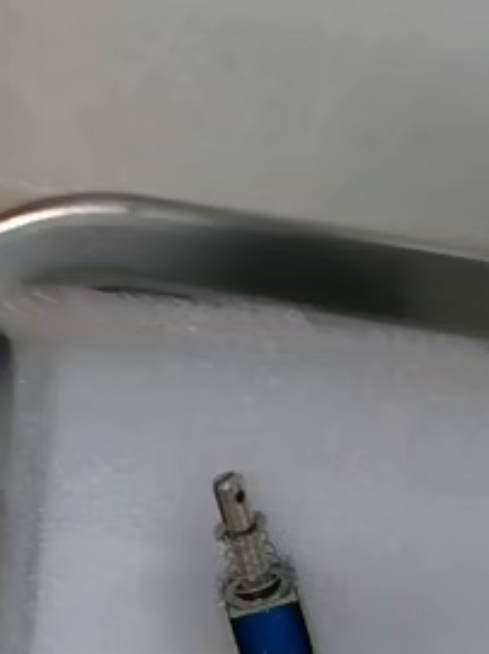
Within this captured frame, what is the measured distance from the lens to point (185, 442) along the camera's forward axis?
0.560ft

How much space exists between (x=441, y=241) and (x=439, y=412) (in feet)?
0.101

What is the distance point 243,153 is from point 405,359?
0.046 metres

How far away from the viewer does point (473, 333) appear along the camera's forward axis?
142 millimetres

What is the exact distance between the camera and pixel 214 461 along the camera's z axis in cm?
17.2

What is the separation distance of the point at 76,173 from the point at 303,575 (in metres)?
0.085

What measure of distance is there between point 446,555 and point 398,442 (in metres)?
0.026

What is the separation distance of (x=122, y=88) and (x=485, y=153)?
6.2 centimetres

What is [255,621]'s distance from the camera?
0.165m

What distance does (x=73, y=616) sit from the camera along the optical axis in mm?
178

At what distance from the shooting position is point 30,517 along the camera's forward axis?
0.565ft

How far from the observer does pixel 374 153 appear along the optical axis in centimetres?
16.5

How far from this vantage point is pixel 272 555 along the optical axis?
17.2cm

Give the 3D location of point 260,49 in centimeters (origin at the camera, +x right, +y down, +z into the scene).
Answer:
(0.3, -4.5, 16.0)

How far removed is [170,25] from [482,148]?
0.056m

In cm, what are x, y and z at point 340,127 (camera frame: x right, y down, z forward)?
(1.6, -3.3, 16.4)

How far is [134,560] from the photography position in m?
0.176

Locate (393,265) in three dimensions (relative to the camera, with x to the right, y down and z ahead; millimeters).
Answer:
(21, -8, 137)
